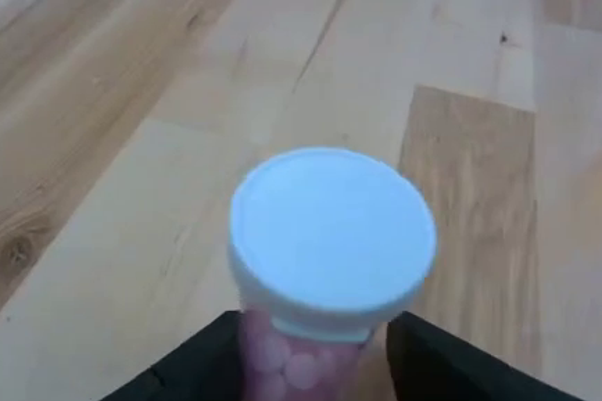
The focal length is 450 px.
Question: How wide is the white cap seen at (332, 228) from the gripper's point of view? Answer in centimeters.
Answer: 2.5

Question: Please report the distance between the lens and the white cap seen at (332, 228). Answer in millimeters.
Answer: 57

